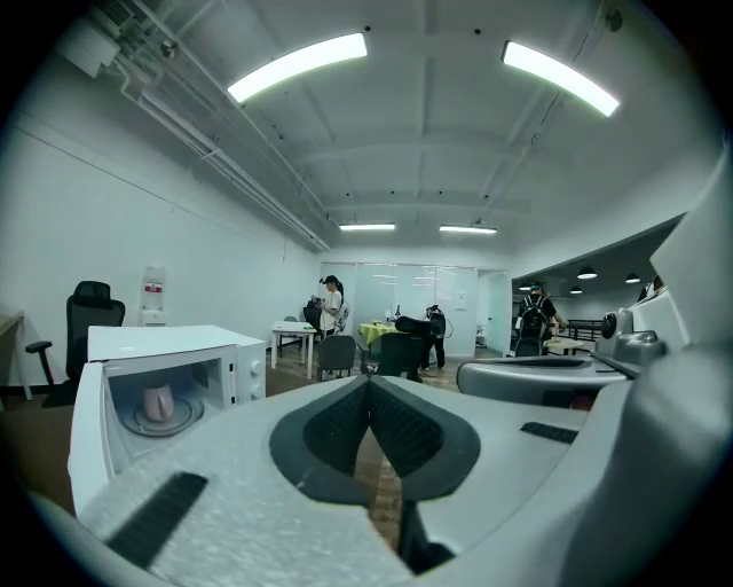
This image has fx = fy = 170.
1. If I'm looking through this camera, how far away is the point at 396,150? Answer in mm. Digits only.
2360
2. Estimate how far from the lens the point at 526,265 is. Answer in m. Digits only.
3.31
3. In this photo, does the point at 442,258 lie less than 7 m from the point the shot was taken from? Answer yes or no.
yes
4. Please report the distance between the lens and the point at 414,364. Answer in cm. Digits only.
144
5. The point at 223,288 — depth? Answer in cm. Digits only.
219
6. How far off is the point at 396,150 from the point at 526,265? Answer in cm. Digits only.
389
